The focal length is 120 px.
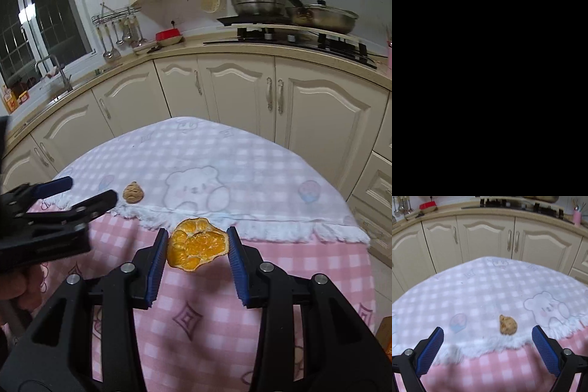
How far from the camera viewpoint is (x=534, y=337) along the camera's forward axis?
110mm

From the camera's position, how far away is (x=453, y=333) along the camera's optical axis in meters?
0.151

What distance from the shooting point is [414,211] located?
0.929m

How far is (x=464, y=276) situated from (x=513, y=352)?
0.170m

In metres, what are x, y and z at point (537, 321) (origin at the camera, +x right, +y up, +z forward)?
(0.071, -0.041, 0.162)

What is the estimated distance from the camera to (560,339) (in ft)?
0.457

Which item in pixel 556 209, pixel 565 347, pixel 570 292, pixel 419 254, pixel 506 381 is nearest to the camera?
pixel 506 381

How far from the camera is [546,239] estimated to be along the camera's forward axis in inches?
21.97

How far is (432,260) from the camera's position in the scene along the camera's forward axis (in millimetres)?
1074

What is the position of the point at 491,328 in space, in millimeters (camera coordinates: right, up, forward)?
(2, -48, 157)

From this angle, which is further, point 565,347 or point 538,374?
point 565,347

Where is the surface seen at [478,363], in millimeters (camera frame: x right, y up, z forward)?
(-13, -85, 125)

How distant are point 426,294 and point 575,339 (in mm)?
272

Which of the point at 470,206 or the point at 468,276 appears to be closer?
the point at 468,276

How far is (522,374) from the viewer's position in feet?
0.370

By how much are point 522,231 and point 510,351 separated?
64.8cm

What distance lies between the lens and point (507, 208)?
0.556 meters

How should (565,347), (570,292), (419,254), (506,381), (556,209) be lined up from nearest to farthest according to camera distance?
(506,381) < (565,347) < (570,292) < (556,209) < (419,254)

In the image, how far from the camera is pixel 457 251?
0.880 meters

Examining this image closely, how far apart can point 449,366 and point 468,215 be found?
2.605 feet

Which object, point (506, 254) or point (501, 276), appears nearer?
point (501, 276)

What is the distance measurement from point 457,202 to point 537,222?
1.092 m

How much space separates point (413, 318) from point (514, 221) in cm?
66.5
